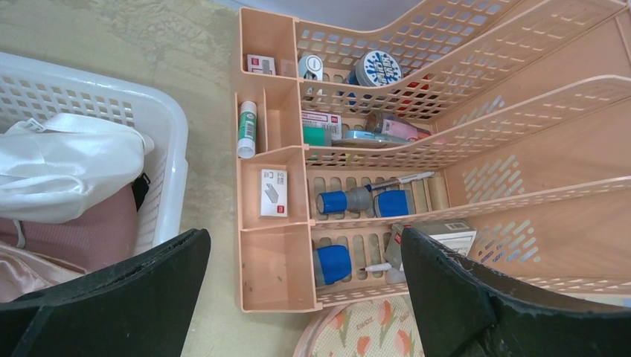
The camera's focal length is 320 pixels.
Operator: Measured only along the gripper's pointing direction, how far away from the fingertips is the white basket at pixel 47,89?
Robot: About 151 millimetres.
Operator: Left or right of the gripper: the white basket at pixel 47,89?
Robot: left
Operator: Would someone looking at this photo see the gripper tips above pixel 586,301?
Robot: Yes.
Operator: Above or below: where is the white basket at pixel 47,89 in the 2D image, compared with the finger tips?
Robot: Above.
